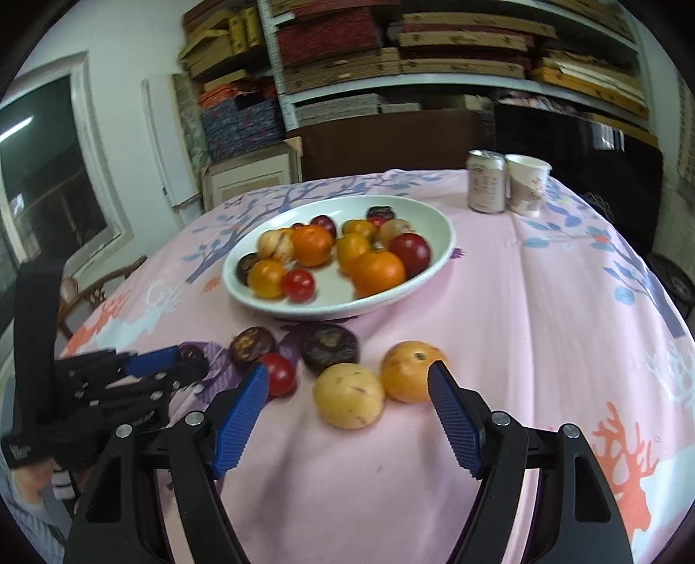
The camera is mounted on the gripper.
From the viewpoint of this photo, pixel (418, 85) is 90 centimeters away.
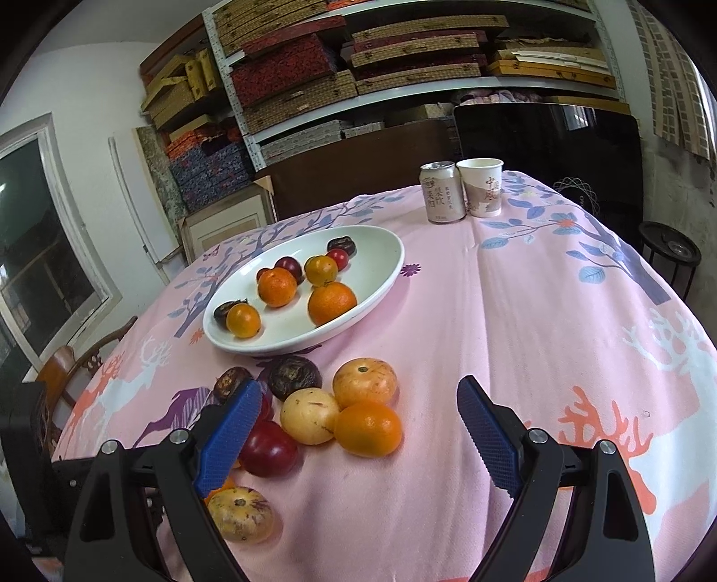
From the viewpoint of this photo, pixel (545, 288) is 21 centimeters away.
